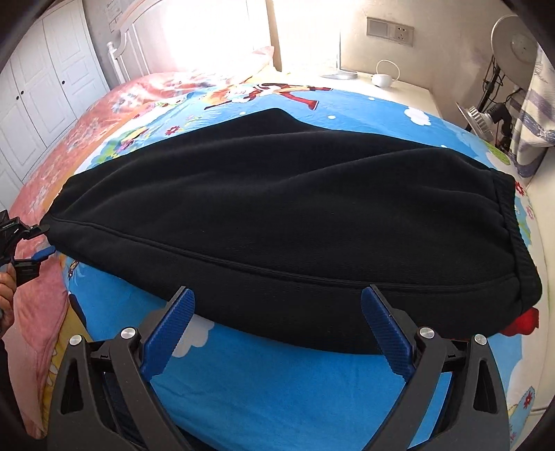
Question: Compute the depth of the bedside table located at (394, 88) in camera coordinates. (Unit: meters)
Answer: About 0.501 meters.

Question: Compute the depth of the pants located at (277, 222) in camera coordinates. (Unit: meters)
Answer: About 0.189 meters.

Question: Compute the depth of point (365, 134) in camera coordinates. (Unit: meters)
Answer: About 0.242 meters.

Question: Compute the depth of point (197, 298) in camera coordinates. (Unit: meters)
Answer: About 0.168 meters.

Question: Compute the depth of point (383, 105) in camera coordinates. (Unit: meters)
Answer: About 0.350 meters.

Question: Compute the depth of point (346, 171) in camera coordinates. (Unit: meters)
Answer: About 0.209 meters.

